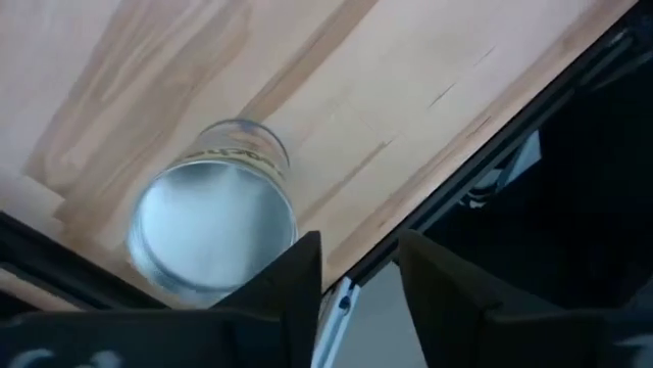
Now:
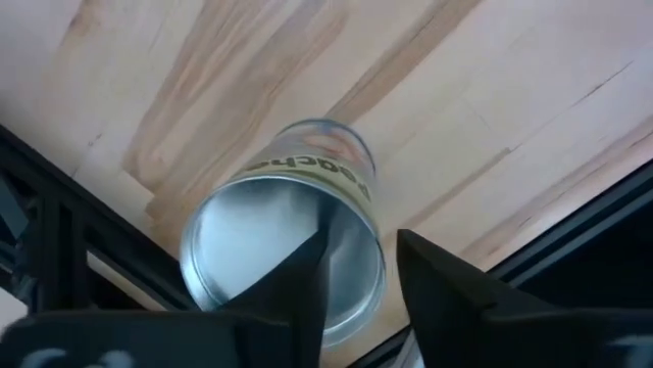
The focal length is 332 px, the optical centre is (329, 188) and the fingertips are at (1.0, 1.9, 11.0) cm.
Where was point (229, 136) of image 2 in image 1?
[145, 137]
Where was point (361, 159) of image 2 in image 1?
[276, 152]
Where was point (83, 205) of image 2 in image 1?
out of view
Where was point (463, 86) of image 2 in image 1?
[348, 92]
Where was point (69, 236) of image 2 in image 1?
out of view
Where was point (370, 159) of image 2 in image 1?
[284, 152]
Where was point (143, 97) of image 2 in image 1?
[51, 102]
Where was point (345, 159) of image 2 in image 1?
[264, 151]
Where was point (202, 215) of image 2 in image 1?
[145, 199]
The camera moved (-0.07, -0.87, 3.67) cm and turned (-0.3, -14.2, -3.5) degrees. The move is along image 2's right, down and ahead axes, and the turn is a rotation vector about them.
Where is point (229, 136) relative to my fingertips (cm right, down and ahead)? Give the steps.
In image 1: (145, 137)
Lens distortion: small
Corrected for the turn = (145, 137) rotated by (0.3, 14.2, 3.5) degrees = (244, 132)
Shift in x = 244 - 229 = 15 px
Pixels from centre = 244 - 329 = -85 px
Depth = (focal length × move right - pixels from centre × move ahead) / shift = (332 × (-0.07) - (-85) × 3.67) / 15 = (-23.24 - (-311.95)) / 15 = 288.71 / 15 = 19.2 cm
Right of the camera = (x - centre x) × depth / focal length = (229 - 329) × 19.2 / 332 = -5.8 cm
Down from the camera = (y - centre y) × depth / focal length = (136 - 188) × 19.2 / 332 = -3.0 cm
From the fingertips = (right, down, depth) - fingertips = (-5.8, -3.0, 19.2) - (1.0, 1.9, 11.0) = (-6.8, -4.9, 8.2) cm
If I closed now, would that point be between the fingertips? no
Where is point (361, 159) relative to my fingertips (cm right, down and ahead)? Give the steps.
In image 1: (276, 152)
Lens distortion: small
Corrected for the turn = (276, 152) rotated by (0.3, 14.2, 3.5) degrees = (361, 150)
Shift in y = 150 - 159 = -9 px, too small to triangulate
Depth by eye ≈ 15.8 cm
Right of the camera = (x - centre x) × depth / focal length = (361 - 329) × 15.8 / 332 = 1.5 cm
Down from the camera = (y - centre y) × depth / focal length = (159 - 188) × 15.8 / 332 = -1.4 cm
From the fingertips = (right, down, depth) - fingertips = (1.5, -1.4, 15.8) - (1.0, 1.9, 11.0) = (0.5, -3.3, 4.8) cm
If I closed now, would that point be between the fingertips? no
